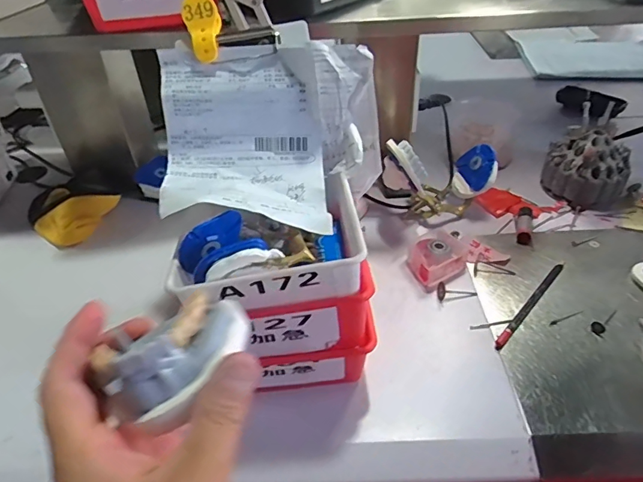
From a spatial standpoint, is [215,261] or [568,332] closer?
[215,261]

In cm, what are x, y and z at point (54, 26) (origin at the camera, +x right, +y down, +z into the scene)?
(-35.6, -28.7, 62.6)

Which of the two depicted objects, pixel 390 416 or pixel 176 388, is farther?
pixel 390 416

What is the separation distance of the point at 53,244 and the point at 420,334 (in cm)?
47.3

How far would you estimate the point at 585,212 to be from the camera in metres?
0.63

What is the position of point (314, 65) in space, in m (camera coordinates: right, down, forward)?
(-0.007, -0.162, 0.432)

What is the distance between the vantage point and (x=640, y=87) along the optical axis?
0.88 meters

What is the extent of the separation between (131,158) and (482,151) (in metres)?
0.50

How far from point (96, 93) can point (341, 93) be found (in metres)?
0.37

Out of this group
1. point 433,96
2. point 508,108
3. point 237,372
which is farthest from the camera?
point 433,96

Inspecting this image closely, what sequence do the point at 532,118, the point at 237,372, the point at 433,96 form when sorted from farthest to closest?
the point at 433,96
the point at 532,118
the point at 237,372

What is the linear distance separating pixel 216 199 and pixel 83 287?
28.5 centimetres

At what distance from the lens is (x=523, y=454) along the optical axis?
0.40 meters

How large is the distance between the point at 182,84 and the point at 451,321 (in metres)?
0.36

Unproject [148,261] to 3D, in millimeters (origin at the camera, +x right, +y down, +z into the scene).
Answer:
(-207, 24, 560)

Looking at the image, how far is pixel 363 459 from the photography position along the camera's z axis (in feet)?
1.31

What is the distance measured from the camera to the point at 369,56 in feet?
1.49

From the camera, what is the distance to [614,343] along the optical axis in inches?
18.53

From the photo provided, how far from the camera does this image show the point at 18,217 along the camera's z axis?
26.03 inches

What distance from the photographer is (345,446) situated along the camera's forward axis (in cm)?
40.4

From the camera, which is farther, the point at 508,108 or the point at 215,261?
the point at 508,108

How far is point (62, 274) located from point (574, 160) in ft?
2.20

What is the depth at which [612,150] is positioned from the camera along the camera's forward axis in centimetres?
61.0
